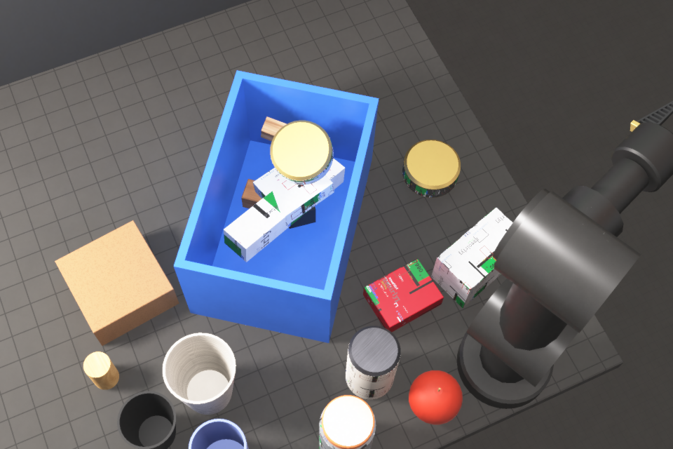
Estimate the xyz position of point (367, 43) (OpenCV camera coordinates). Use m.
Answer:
(0.051, -0.296, 1.496)

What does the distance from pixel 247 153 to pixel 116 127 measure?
21.1 cm

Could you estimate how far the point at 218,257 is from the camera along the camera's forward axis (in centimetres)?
132.5

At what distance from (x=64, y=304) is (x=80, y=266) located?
74 mm

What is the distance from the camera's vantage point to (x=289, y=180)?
1260 millimetres

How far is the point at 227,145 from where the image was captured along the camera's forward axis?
1252mm

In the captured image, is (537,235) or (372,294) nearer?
(537,235)

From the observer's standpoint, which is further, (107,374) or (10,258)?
(10,258)

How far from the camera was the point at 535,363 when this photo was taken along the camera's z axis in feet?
3.564

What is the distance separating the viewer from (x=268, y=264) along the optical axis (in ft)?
4.338

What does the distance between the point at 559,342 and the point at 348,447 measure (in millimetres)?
276

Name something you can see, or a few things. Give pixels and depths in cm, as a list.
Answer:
- cup (200, 372): 125.0 cm
- box (471, 259): 125.6 cm

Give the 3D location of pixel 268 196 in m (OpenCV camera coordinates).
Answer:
(-0.095, -0.039, 1.278)

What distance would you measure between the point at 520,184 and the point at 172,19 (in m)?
0.973

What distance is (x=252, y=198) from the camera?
1330 millimetres

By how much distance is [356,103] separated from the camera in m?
1.252

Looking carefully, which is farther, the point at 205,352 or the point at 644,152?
the point at 205,352

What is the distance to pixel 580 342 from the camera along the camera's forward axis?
4.215 feet
